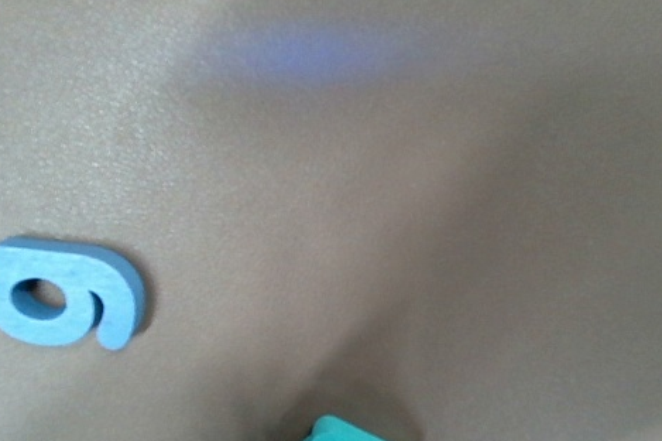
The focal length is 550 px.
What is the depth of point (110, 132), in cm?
12.2
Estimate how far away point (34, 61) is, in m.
0.12
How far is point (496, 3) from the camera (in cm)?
12.3
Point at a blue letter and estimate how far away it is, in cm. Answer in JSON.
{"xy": [61, 293], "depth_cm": 13.1}
